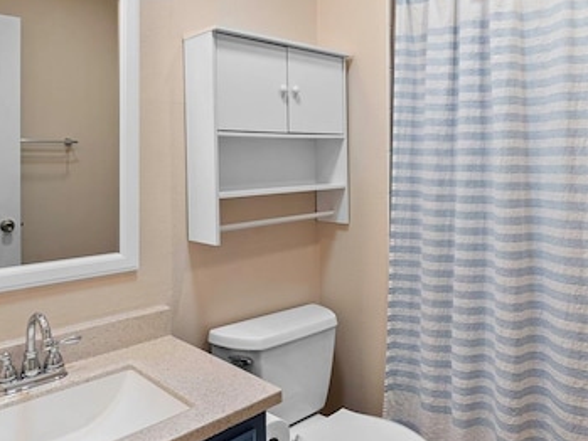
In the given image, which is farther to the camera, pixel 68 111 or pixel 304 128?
pixel 304 128

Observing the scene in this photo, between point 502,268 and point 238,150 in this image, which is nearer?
point 502,268

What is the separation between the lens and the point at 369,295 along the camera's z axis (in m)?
1.96

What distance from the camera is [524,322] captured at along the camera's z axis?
1.53 metres

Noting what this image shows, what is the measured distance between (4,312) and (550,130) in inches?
60.7

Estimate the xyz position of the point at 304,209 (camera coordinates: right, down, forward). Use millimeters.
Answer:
(46, -49, 2083)

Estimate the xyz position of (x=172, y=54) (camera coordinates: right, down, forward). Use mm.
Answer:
(-381, -530, 1637)

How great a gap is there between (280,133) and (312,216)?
35 centimetres

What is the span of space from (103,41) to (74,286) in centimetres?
70

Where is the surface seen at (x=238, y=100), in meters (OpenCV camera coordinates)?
(-0.17, -0.39, 1.65)

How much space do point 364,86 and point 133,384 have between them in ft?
4.07

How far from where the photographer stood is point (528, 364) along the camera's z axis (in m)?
1.55

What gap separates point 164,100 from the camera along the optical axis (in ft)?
5.37

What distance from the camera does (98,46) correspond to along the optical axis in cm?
149

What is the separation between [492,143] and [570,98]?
0.83ft

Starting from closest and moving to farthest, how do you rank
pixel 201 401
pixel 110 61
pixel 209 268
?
pixel 201 401
pixel 110 61
pixel 209 268

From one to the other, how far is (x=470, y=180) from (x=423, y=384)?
27.8 inches

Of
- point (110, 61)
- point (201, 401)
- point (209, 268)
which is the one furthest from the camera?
point (209, 268)

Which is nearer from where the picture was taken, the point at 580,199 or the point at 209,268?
the point at 580,199

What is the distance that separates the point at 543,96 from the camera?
56.2 inches

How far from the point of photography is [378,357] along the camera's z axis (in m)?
1.96

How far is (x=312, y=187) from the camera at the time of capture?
1899 mm

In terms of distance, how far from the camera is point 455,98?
164cm
